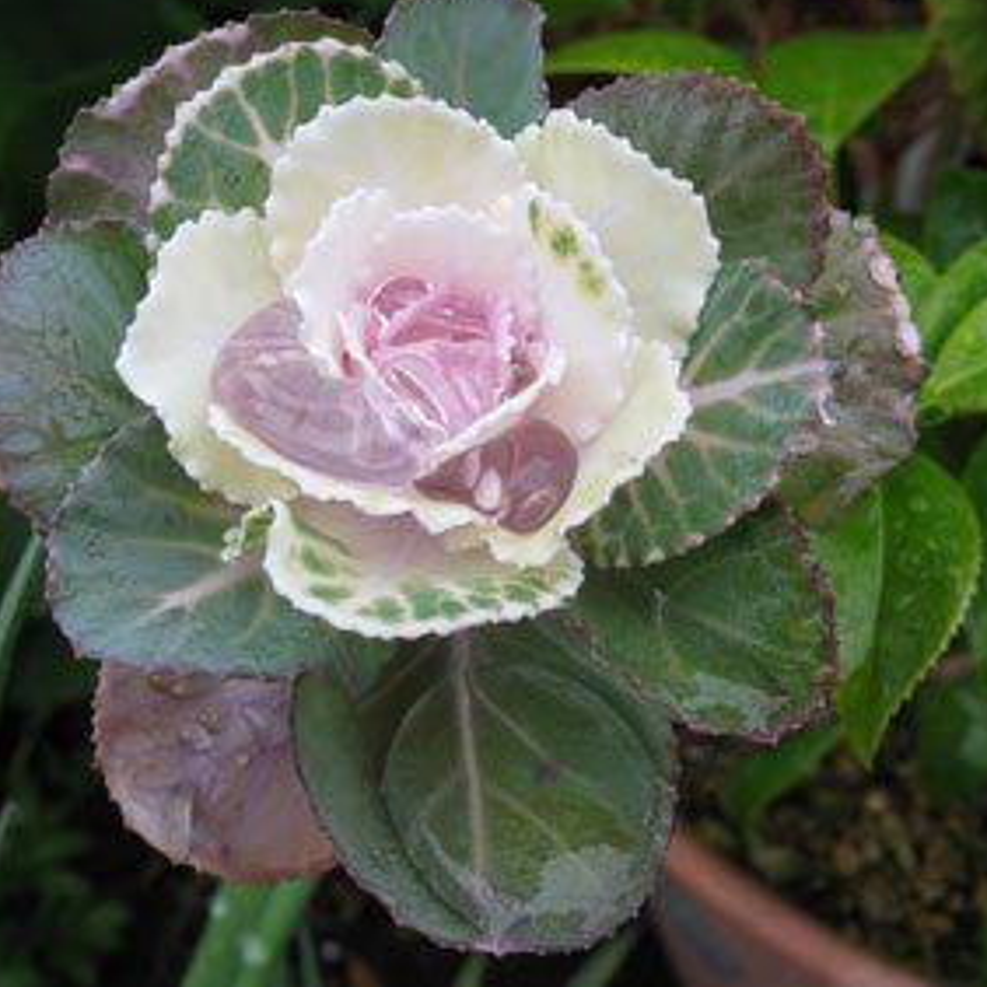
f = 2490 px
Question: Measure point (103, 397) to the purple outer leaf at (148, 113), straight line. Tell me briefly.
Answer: That's roughly 2.7 inches.

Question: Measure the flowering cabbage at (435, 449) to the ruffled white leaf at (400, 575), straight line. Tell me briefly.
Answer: That's roughly 1.0 inches.

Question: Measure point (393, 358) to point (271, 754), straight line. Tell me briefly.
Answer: That's roughly 4.0 inches.

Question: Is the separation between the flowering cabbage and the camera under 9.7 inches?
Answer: No

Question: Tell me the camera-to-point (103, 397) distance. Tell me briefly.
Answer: About 20.8 inches.

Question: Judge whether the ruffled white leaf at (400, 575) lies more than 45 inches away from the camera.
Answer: No

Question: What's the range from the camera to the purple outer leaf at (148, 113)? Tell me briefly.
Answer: Maybe 21.7 inches.

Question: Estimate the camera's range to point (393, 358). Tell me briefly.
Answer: It's about 19.9 inches away.

